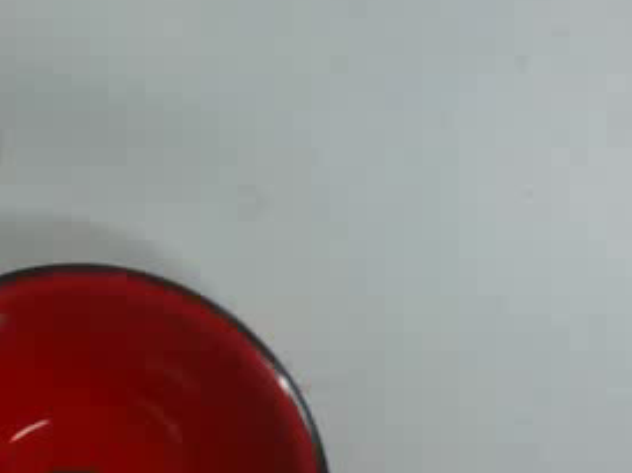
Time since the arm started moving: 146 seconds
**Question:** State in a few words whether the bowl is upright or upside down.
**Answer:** Upright, open side up

**Question:** What's the depth of the red bowl at (86, 455) in this frame?
**Answer:** 45.6 cm.

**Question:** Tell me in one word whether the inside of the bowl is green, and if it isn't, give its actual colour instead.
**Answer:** Red

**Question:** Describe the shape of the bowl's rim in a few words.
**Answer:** Round, curved rim

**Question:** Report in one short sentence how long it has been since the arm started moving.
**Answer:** It has been 146 seconds since the arm started moving.

